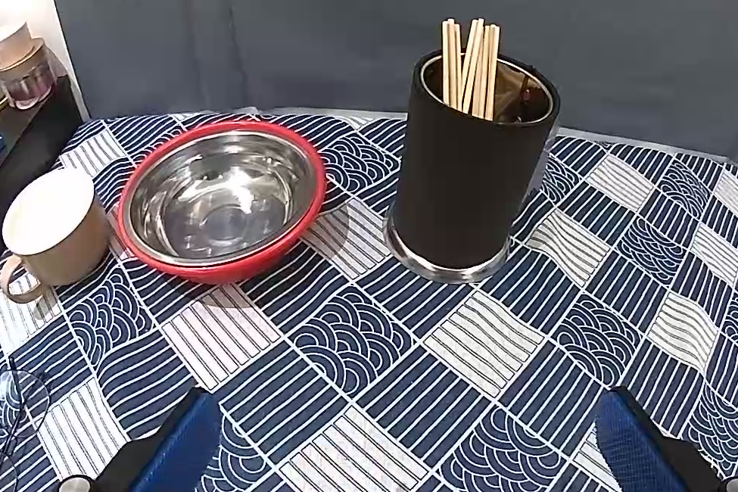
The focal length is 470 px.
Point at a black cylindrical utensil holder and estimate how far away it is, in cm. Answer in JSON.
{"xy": [468, 180], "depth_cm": 32.1}
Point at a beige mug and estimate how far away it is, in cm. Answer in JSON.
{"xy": [54, 229], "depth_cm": 30.3}
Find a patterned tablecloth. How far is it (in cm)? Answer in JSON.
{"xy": [376, 373], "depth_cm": 33.9}
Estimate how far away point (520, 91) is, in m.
0.347
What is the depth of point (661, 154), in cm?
55.4
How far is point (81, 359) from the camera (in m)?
0.308
